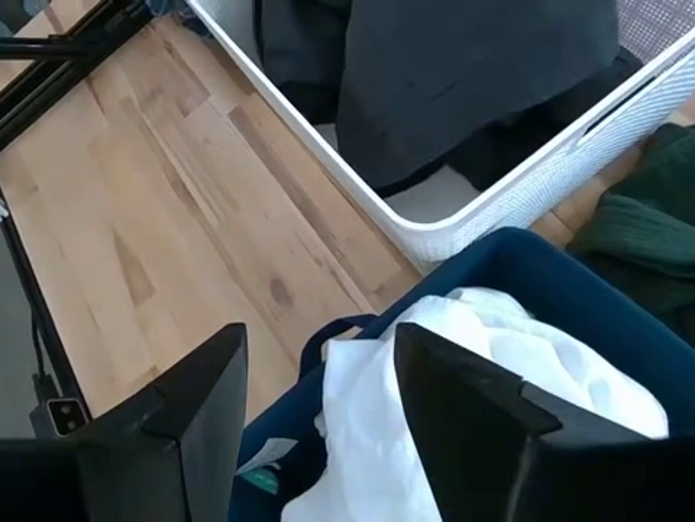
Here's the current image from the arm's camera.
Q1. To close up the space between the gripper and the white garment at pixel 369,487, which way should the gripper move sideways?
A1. right

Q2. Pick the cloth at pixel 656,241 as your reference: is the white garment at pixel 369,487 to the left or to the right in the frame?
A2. left

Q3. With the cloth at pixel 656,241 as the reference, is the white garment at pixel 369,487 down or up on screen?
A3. down

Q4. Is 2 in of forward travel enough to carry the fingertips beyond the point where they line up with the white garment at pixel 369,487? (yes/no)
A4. no

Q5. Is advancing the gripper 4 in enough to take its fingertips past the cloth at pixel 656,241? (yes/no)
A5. no

